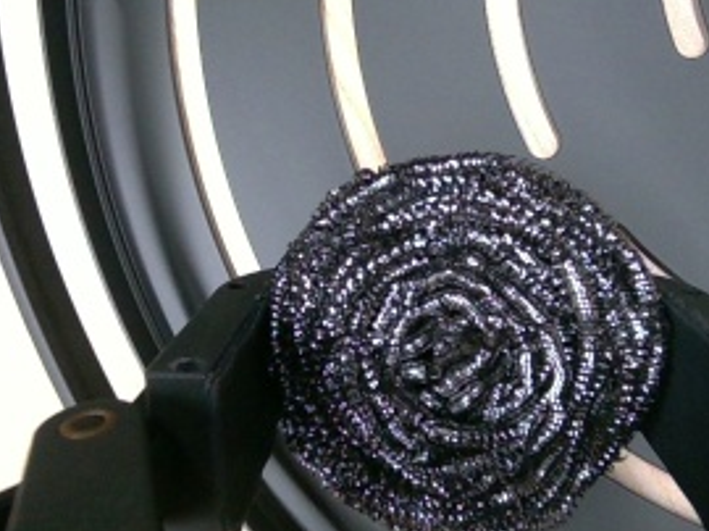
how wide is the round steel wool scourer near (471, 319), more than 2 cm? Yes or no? yes
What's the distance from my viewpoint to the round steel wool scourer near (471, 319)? 7.7 cm
